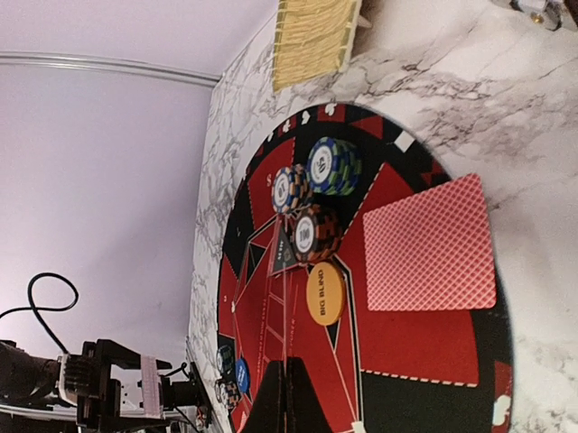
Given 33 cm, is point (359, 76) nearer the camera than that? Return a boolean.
true
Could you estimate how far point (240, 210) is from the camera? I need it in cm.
43.7 cm
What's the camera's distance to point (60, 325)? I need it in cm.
69.4 cm
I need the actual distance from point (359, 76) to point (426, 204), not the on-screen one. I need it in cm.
12.0 cm
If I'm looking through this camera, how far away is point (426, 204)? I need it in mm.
155 mm
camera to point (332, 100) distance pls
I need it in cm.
25.2 cm
